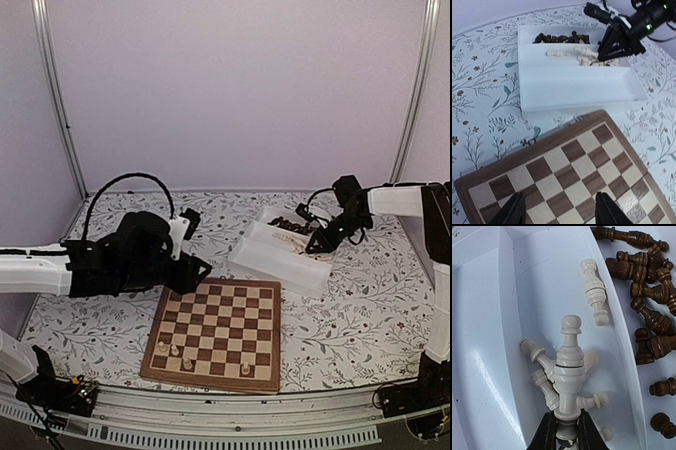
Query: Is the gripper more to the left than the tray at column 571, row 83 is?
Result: Yep
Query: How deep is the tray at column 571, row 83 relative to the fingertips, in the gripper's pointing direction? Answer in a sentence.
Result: I'd say 11.4 in.
